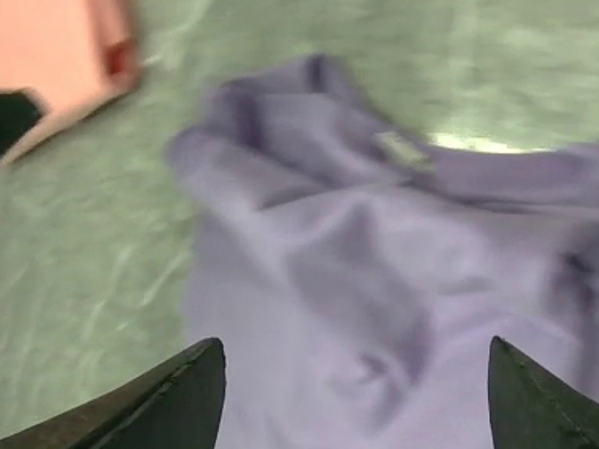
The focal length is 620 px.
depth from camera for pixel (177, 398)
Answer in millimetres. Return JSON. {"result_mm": 113}
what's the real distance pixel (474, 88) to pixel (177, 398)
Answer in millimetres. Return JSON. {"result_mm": 222}
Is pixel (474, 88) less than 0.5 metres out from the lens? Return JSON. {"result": true}
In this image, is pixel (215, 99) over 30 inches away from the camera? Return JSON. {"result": false}
